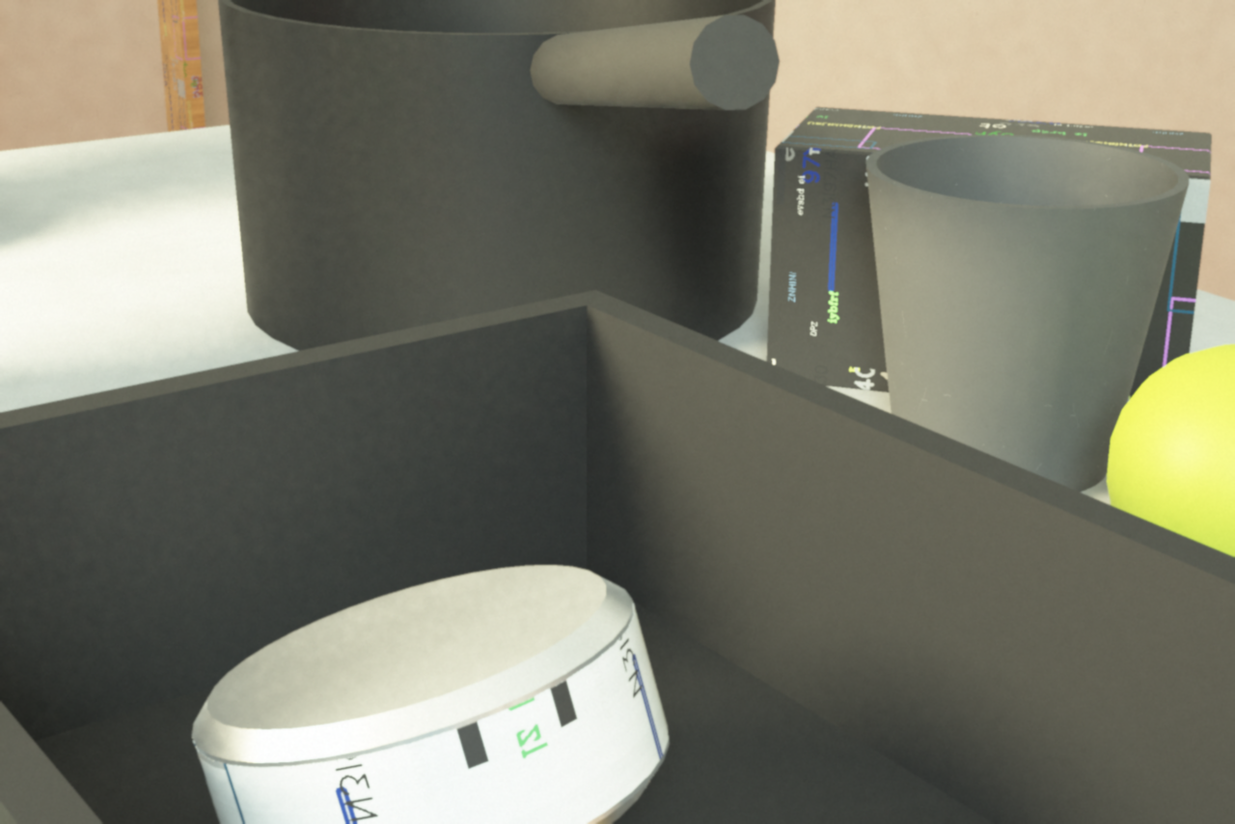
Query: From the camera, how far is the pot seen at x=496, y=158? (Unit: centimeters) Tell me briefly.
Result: Roughly 60.2 cm.
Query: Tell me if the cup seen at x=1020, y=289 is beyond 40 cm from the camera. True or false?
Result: True.
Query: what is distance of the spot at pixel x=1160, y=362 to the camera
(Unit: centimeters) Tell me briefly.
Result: The camera is 59.0 cm from the spot at pixel x=1160, y=362.
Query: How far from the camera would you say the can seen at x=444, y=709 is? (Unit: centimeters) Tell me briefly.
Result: That's 31.4 cm.
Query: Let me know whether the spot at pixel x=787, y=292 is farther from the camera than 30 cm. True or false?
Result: True.
